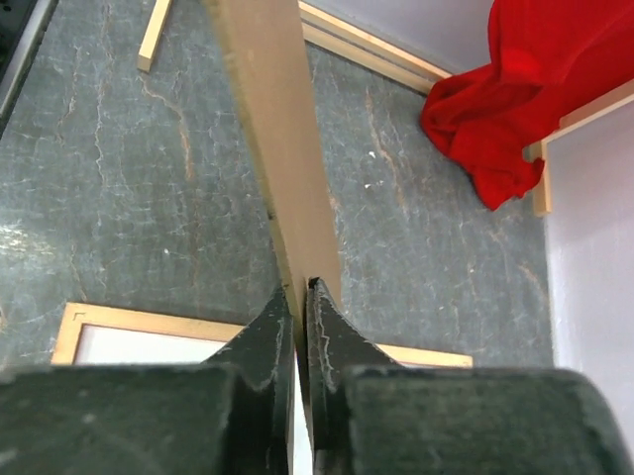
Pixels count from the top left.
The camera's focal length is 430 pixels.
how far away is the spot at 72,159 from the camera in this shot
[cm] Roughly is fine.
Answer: 39 cm.
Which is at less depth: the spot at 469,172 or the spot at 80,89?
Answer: The spot at 80,89.
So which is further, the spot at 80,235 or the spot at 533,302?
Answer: The spot at 533,302.
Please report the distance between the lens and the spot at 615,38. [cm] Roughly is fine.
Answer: 53 cm.
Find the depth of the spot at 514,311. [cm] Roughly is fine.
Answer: 59 cm.
